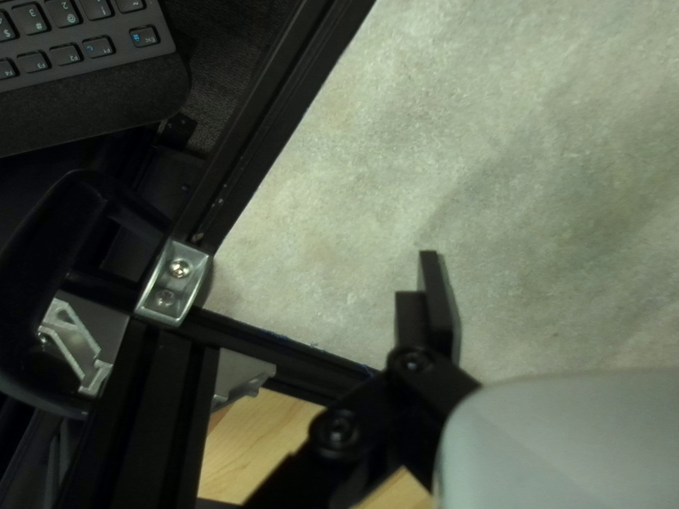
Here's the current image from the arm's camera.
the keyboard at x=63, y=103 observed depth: 34.5 cm
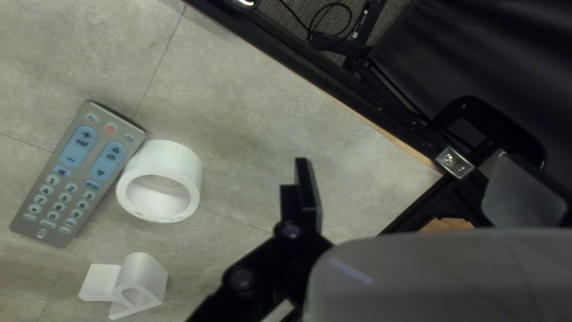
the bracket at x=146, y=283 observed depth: 34.5 cm
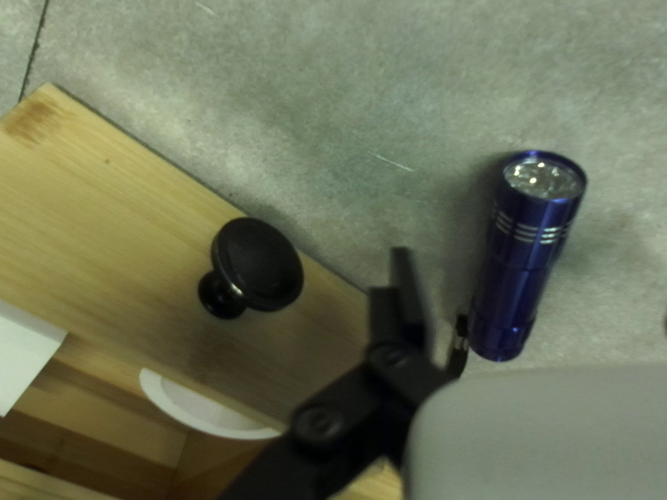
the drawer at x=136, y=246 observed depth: 14.9 cm
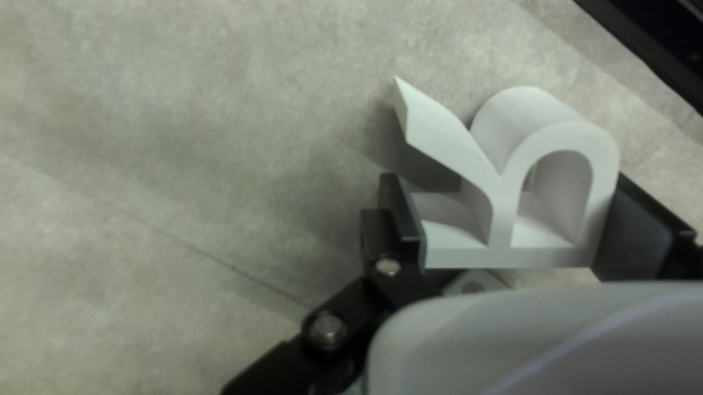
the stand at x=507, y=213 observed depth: 14.3 cm
